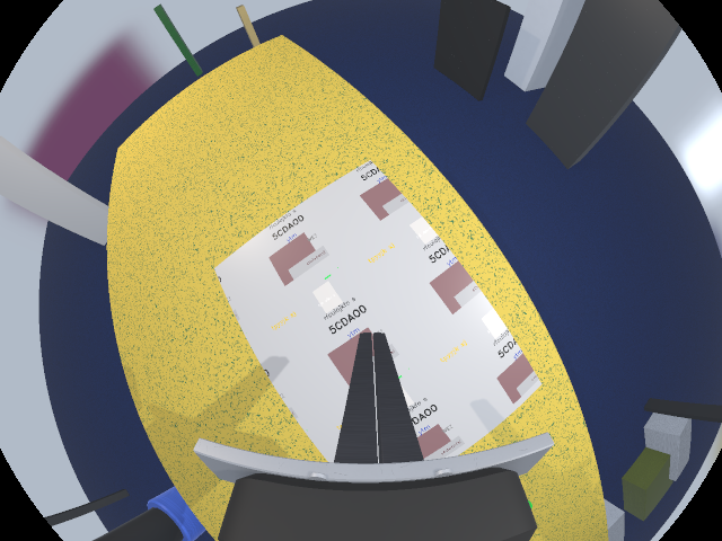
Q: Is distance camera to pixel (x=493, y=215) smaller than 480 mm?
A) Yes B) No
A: B
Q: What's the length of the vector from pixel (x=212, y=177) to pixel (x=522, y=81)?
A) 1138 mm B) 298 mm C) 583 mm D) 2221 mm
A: D
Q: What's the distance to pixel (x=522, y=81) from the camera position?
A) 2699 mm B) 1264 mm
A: B
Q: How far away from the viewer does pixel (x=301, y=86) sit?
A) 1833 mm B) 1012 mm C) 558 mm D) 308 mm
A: D
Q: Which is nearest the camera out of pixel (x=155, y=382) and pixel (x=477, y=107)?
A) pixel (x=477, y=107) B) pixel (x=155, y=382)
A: B
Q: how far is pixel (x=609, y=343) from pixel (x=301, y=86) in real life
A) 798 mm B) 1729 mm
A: B
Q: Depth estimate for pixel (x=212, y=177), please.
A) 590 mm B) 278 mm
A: B
